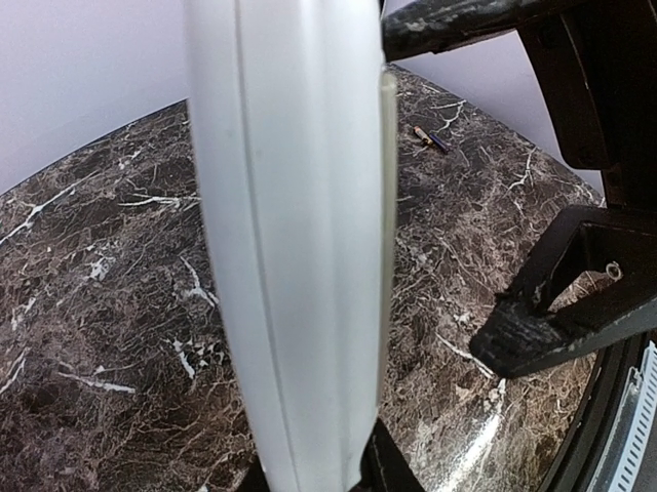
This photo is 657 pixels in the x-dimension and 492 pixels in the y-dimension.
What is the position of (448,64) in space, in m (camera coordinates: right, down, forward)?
(0.288, -0.413, 0.683)

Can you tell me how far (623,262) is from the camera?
7.9 centimetres

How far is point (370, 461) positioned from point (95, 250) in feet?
1.23

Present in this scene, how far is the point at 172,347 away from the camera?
285mm

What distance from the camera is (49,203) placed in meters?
0.37

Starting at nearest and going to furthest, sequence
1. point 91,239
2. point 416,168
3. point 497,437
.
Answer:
point 497,437 < point 91,239 < point 416,168

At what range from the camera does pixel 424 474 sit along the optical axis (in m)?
0.24

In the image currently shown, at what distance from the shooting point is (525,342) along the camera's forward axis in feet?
0.20

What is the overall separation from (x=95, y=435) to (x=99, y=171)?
0.34m

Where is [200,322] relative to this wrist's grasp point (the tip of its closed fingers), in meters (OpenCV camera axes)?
(-0.111, 0.014, 0.211)

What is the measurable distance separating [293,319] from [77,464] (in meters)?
0.31

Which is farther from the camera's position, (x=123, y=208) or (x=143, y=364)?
(x=123, y=208)

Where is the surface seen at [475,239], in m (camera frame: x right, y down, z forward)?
(0.190, -0.010, 0.401)

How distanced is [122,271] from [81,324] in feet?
0.23

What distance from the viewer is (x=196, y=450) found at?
0.23m

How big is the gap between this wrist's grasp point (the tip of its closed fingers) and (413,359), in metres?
0.23

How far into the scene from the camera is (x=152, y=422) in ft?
0.79

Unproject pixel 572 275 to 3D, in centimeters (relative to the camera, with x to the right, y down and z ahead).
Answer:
(7.5, 0.8, 8.6)

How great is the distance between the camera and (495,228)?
1.373 feet

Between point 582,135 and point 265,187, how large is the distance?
0.371 ft

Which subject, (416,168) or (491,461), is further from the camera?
(416,168)

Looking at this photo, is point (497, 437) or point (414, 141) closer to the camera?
point (497, 437)

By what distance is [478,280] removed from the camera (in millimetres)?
364

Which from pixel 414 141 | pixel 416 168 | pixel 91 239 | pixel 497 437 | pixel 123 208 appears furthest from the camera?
pixel 414 141

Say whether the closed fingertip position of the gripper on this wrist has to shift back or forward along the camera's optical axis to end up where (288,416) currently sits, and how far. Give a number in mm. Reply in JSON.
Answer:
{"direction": "back", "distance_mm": 51}

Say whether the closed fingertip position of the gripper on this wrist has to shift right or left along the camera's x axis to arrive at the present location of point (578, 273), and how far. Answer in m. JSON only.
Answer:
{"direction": "right", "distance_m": 0.078}

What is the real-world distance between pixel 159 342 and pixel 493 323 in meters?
0.29
